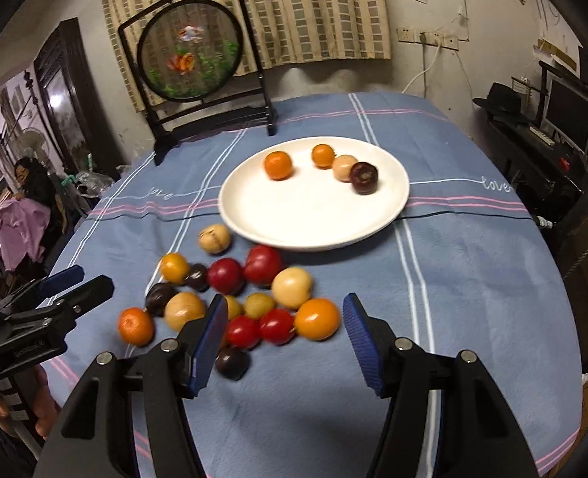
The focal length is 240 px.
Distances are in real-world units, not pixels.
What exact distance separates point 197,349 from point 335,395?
13.7 cm

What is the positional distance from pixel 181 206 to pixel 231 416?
0.338 meters

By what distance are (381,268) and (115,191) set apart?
63.4 centimetres

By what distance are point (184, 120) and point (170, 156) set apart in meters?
0.831

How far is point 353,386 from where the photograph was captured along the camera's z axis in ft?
0.523

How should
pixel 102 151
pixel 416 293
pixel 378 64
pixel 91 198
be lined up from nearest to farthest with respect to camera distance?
pixel 416 293
pixel 378 64
pixel 91 198
pixel 102 151

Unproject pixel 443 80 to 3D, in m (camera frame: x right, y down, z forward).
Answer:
(0.762, -0.798, 0.814)

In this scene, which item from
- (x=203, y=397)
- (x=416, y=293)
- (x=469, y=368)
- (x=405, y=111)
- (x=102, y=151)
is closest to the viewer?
(x=469, y=368)

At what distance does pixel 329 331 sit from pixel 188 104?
4.619 ft

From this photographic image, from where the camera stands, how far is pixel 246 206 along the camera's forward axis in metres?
0.326

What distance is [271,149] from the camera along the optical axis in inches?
15.14

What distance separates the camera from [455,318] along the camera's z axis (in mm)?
171

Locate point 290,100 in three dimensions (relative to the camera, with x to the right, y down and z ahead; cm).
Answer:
(-1.0, -44.3, 66.4)

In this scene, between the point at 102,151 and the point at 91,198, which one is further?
the point at 102,151

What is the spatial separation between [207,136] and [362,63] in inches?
32.94

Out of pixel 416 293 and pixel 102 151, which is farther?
pixel 102 151

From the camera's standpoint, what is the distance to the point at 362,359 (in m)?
0.084

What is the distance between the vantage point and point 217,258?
284mm

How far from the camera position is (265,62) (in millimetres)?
830

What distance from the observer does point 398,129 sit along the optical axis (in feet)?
1.333

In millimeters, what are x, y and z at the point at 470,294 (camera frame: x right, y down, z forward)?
(175, 54, 181)

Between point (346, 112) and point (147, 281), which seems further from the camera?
point (346, 112)

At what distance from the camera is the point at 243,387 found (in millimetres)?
172
